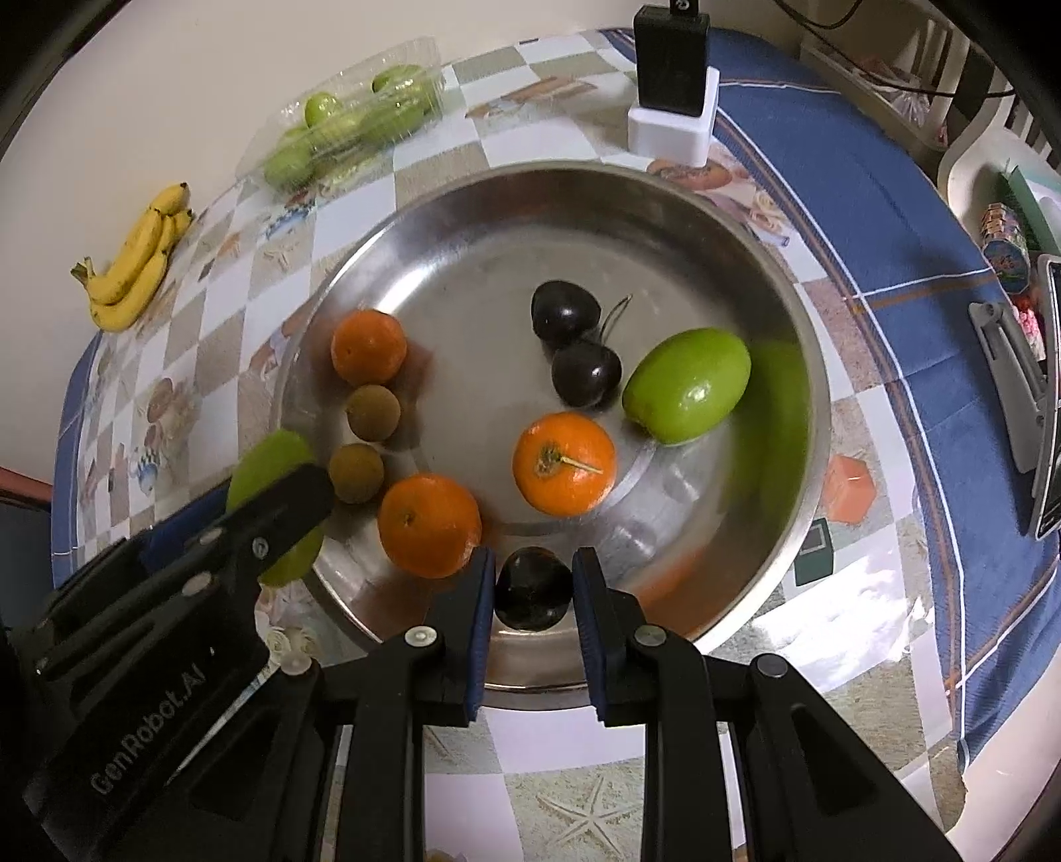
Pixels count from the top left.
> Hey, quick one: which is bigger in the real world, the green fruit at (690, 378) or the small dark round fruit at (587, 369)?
green fruit
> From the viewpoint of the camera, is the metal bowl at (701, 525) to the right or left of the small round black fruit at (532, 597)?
right
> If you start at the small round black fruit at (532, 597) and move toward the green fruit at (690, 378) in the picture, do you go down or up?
up
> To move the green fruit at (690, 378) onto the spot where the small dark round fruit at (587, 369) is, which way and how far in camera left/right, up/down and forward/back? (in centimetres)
3 left, 1 up, 2 forward
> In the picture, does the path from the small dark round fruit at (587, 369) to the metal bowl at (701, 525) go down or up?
down
